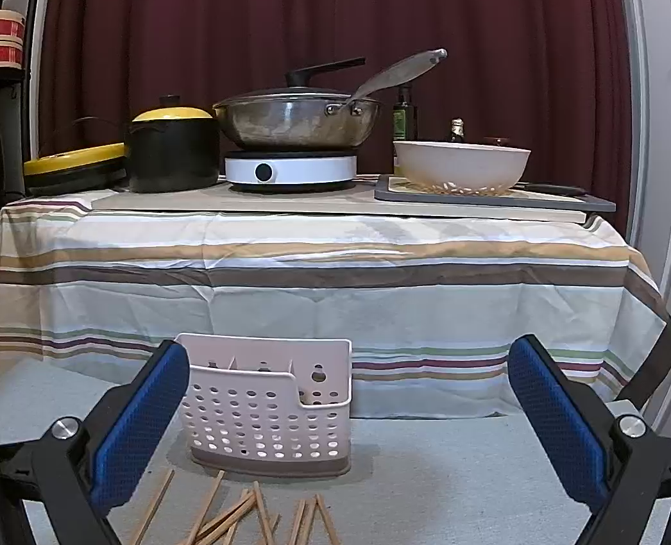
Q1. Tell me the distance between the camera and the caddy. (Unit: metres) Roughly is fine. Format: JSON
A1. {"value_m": 0.36}

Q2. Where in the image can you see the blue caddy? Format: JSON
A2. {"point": null}

